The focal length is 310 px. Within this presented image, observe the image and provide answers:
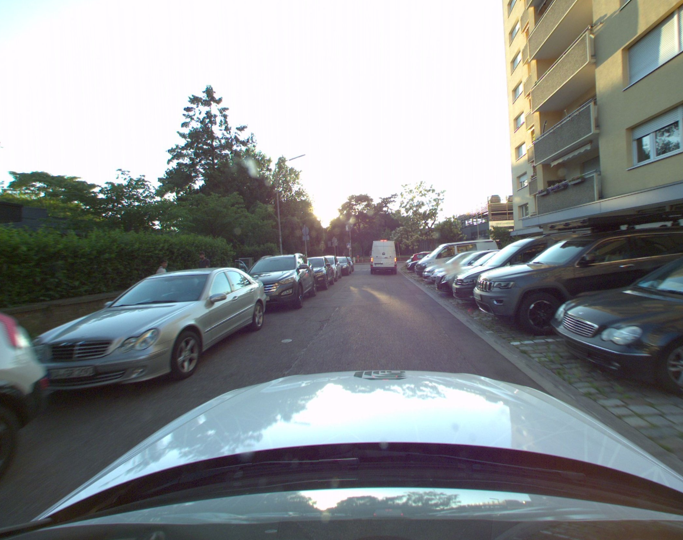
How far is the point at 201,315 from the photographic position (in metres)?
4.94

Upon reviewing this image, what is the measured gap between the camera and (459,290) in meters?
8.37

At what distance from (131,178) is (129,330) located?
41.9 ft

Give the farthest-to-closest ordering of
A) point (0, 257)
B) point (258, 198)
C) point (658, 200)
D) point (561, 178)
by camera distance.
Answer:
1. point (258, 198)
2. point (561, 178)
3. point (658, 200)
4. point (0, 257)

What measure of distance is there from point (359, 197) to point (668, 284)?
69409 mm

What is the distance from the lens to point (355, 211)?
68.9m

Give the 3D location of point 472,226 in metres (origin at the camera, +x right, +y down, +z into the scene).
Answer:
(24.83, -8.07, 56.51)

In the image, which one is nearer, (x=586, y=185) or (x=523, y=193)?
(x=586, y=185)

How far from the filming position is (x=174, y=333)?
4303 mm

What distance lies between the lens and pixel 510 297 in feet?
17.9

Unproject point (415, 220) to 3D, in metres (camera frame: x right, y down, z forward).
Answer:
(12.35, -7.93, 50.05)

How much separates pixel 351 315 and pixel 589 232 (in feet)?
18.2

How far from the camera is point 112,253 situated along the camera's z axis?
10.1 metres

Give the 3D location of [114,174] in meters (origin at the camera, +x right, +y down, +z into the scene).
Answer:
(-10.12, -4.29, 15.18)

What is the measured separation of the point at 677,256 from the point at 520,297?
2253 millimetres

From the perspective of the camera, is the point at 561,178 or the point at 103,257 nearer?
the point at 103,257

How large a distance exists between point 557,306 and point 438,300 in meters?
5.39

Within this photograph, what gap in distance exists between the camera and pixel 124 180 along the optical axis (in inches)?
608

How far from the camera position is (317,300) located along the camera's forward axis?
10868mm

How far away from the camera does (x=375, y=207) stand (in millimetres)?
69858

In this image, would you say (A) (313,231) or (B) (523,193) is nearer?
(B) (523,193)

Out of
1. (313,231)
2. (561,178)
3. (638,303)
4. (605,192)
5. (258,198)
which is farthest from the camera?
(258,198)

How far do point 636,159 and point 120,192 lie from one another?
20351 mm
